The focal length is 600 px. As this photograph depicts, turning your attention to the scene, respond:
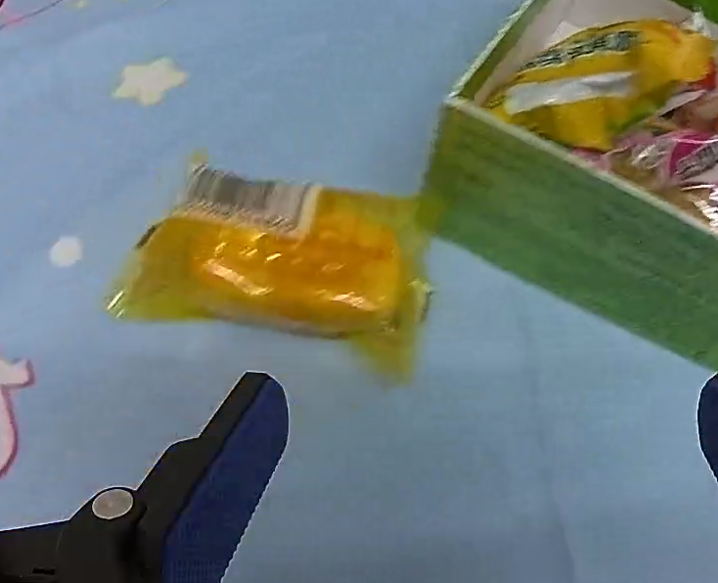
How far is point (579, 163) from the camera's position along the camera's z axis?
0.18 metres

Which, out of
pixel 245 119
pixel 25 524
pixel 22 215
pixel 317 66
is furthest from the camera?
pixel 317 66

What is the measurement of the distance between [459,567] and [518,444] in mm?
49

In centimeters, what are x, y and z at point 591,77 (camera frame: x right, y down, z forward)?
(9.0, -8.5, 21.5)

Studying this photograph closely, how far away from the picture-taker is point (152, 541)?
7.4 cm

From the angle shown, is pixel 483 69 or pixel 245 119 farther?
pixel 245 119

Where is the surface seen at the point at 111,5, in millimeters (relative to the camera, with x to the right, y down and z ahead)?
(-160, -164, 316)

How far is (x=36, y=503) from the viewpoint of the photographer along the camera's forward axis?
175 mm

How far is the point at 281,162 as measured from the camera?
0.851ft

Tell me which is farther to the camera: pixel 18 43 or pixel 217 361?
pixel 18 43

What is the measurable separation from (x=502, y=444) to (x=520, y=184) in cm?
9.0

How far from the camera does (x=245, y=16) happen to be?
1.039 ft

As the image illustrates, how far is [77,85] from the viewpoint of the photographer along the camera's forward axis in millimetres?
277

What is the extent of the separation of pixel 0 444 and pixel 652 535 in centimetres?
23.0

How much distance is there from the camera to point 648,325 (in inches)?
8.50

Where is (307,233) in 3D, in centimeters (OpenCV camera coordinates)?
(-1.6, -1.8, 18.6)

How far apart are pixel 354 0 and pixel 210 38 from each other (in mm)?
93

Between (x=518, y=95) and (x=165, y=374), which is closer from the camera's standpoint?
(x=165, y=374)

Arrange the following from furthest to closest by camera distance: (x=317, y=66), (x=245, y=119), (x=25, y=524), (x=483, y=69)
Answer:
(x=317, y=66) > (x=245, y=119) > (x=483, y=69) > (x=25, y=524)

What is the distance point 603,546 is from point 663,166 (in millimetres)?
146

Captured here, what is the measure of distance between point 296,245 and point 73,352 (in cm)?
9.7

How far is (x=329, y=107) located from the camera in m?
0.28

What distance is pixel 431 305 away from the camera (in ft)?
0.74
